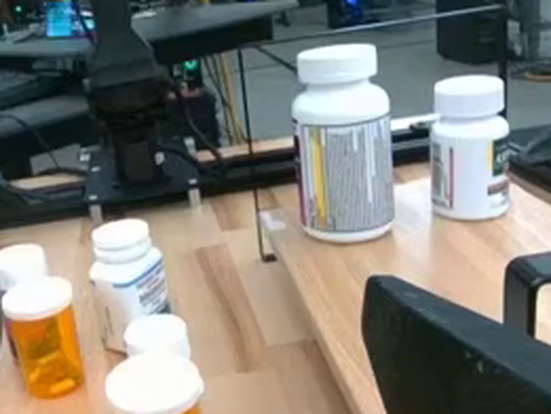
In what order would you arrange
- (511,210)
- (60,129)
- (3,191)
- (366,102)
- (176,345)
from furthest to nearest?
(60,129)
(3,191)
(511,210)
(366,102)
(176,345)

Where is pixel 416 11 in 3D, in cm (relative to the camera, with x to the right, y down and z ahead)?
(87.6, -126.2, 465.3)

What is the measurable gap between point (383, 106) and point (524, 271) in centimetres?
32.9

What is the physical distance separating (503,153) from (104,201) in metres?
0.388

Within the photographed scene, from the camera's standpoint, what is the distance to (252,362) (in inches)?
17.64

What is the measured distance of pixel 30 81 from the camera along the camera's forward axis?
1075 mm

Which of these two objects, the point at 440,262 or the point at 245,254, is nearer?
the point at 440,262

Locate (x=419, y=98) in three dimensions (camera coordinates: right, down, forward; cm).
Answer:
(68.5, -54.5, 361.6)

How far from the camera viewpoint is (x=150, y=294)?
463 mm

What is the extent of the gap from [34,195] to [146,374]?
470 mm

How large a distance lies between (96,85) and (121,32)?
0.190 feet

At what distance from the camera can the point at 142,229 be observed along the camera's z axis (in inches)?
17.91

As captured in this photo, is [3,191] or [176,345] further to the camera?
[3,191]

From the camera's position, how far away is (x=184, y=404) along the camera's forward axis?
307 mm

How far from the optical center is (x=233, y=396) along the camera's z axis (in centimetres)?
41.6

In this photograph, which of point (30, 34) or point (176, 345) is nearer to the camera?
point (176, 345)

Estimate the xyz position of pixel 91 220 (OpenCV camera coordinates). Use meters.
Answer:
(-0.195, 0.015, 0.707)

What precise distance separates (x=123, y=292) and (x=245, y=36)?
80.8 centimetres

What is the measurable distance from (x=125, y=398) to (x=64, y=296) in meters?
0.121

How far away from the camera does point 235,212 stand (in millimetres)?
698

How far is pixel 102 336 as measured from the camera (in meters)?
0.470

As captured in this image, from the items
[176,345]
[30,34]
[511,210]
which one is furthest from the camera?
[30,34]

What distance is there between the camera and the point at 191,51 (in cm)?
110.3
